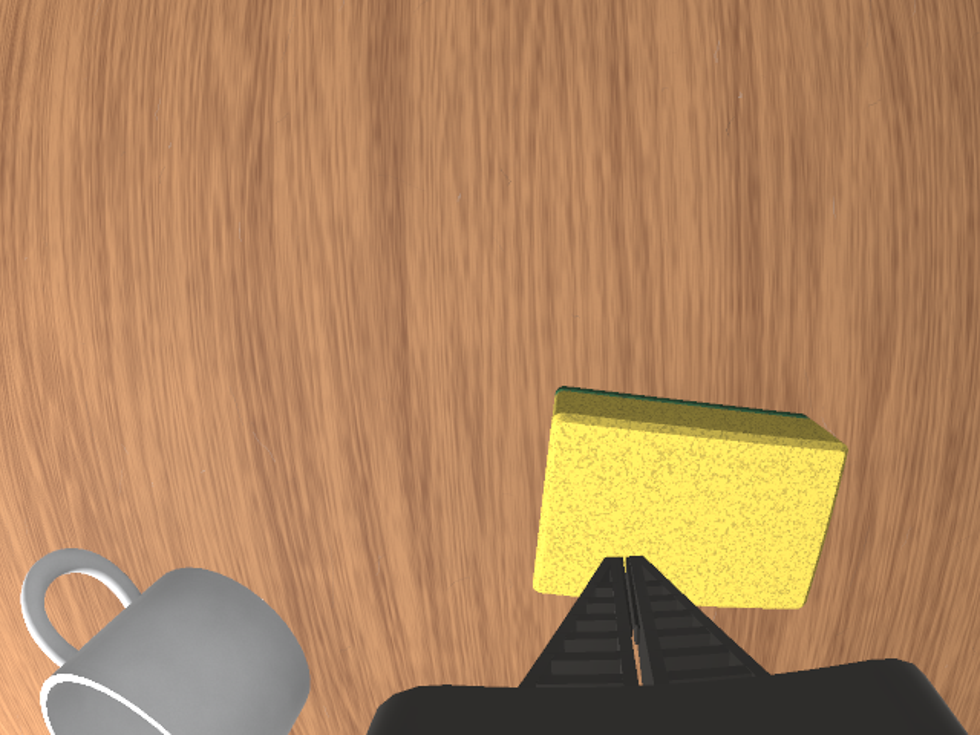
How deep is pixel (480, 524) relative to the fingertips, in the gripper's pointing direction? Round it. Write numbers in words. Two inches
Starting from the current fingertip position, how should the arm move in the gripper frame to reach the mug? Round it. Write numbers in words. Six inches to the left, two inches down and zero inches back
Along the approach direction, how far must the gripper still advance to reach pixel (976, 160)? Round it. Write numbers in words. Two inches
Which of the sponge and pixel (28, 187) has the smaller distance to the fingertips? The sponge
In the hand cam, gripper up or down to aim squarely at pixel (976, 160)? Up
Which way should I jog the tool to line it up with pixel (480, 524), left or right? Left
